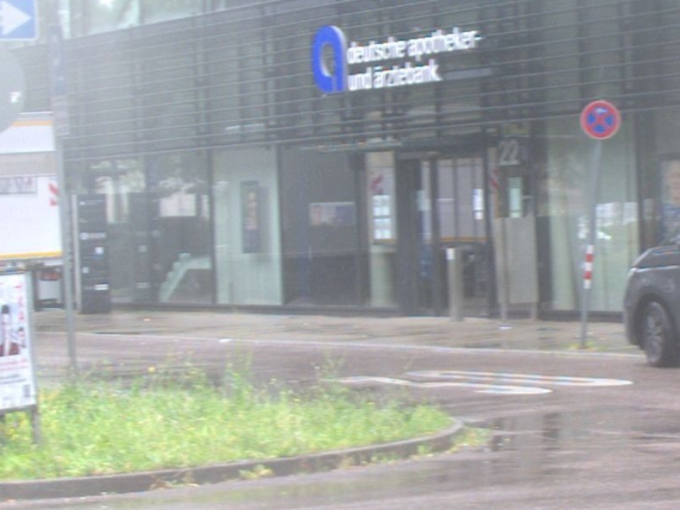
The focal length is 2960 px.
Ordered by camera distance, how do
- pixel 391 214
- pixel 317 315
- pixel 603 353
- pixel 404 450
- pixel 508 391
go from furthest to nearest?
pixel 391 214 → pixel 317 315 → pixel 603 353 → pixel 508 391 → pixel 404 450

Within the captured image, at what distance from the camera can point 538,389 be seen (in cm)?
2772

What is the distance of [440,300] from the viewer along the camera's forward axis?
44467 millimetres

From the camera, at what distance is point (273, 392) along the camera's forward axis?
70.3 ft

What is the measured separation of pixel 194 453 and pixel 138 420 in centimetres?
203

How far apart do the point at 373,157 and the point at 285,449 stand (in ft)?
94.3

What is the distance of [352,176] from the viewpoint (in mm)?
47743

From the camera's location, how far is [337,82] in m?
48.0

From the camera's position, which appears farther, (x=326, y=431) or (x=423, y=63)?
(x=423, y=63)

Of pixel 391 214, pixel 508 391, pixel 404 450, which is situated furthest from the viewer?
pixel 391 214

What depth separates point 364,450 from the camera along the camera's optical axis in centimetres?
1979

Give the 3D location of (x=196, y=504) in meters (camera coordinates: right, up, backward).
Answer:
(-0.89, -1.54, -18.32)

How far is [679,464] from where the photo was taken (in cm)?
1883

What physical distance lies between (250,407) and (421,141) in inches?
890

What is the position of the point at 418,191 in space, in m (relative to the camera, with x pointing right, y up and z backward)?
(1.37, 1.10, -51.25)

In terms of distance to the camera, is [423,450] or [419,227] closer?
[423,450]

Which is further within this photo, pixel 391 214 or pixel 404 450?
pixel 391 214

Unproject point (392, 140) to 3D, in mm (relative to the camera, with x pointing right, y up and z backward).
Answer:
(911, 1984, -51350)

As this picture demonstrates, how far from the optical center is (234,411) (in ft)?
68.2

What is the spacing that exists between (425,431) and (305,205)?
1331 inches

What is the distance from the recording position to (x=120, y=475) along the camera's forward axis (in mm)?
17951

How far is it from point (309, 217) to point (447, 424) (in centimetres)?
2668

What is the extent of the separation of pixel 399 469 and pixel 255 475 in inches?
52.7
